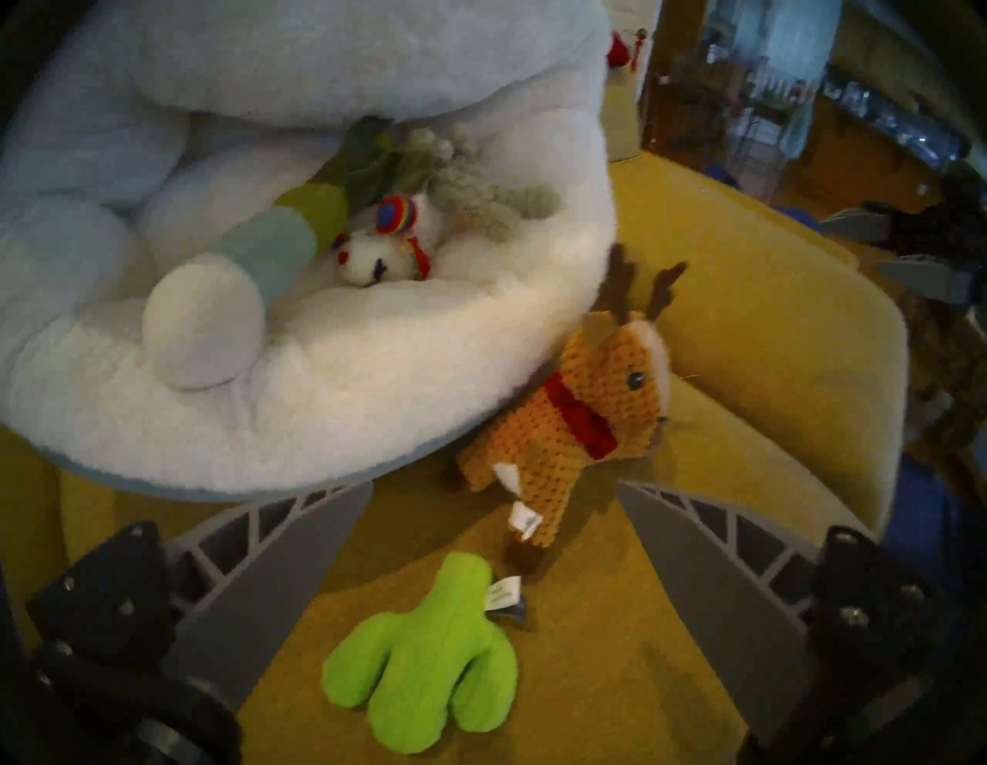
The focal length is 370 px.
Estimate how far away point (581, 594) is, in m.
0.220
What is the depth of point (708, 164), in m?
2.888
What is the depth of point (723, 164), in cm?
288.0
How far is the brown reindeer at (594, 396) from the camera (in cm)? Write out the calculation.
Actual size ≈ 16.6 cm
Endpoints: (513, 506), (671, 292)
Size in the image = √((671 − 513)² + (506 − 292)²) = 266 px
Depth = focal length × actual size ÷ size in the image = 370 × 16.6 ÷ 266 = 23.1 cm
